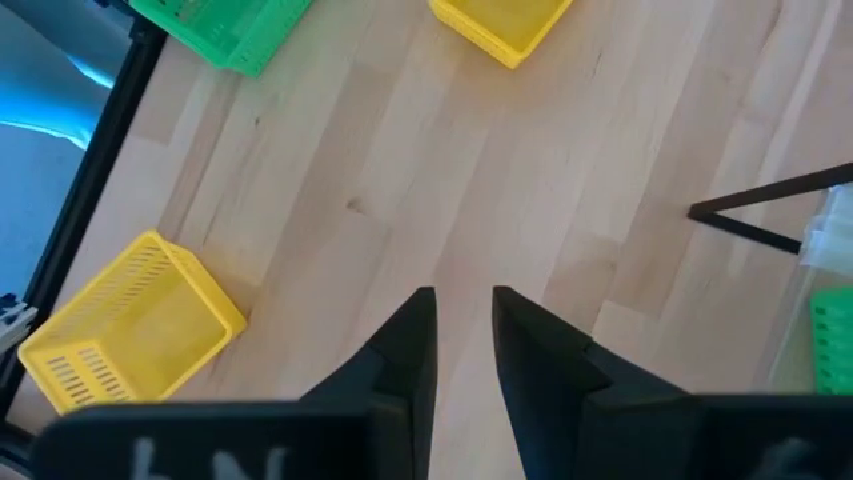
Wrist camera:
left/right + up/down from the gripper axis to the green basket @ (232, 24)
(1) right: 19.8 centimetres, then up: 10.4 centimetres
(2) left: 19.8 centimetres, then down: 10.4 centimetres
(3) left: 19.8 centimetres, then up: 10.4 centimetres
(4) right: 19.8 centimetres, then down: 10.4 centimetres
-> 3
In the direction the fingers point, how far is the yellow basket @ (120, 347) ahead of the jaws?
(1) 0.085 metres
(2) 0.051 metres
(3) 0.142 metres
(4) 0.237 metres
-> 4
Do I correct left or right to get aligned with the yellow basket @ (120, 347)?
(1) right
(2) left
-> 2
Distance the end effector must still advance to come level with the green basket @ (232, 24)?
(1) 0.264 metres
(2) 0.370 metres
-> 2
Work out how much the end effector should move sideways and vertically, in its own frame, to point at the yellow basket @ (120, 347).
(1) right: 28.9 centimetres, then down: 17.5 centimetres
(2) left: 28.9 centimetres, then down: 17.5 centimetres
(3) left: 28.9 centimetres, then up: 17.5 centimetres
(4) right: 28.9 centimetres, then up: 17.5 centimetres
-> 2
